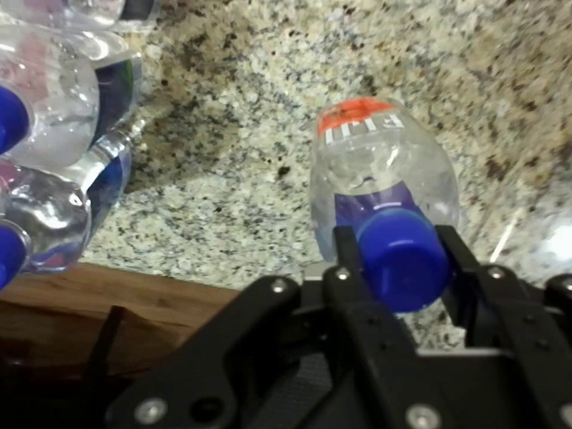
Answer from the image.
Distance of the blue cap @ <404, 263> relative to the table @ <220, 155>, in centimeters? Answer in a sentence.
Between the table @ <220, 155> and the blue cap @ <404, 263>, the distance is 26.8 cm.
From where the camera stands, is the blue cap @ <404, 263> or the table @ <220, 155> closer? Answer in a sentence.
Of the blue cap @ <404, 263> and the table @ <220, 155>, the shallower in depth is the blue cap.
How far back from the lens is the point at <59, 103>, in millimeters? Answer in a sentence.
From where the picture was taken, the point at <59, 103> is about 215 mm away.
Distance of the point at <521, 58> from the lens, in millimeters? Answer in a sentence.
The depth of the point at <521, 58> is 346 mm.
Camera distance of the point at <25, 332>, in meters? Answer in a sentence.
In this image, the depth of the point at <25, 332> is roughly 1.408 m.
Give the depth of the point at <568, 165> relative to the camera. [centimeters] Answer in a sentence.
Along the camera's viewing axis, the point at <568, 165> is 28.7 cm out.
